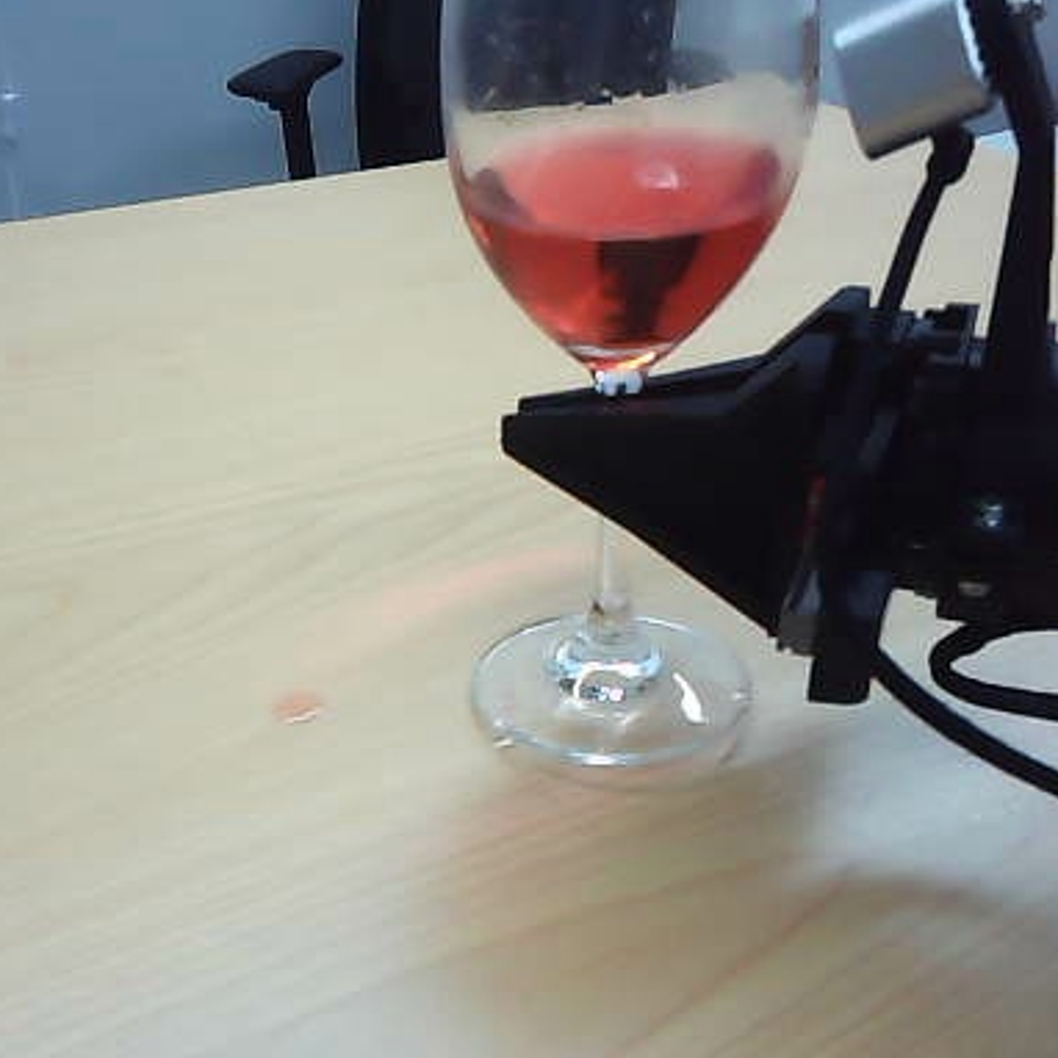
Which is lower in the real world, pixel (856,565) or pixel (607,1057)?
pixel (607,1057)
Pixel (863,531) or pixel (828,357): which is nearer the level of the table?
pixel (863,531)
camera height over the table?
21.3 cm
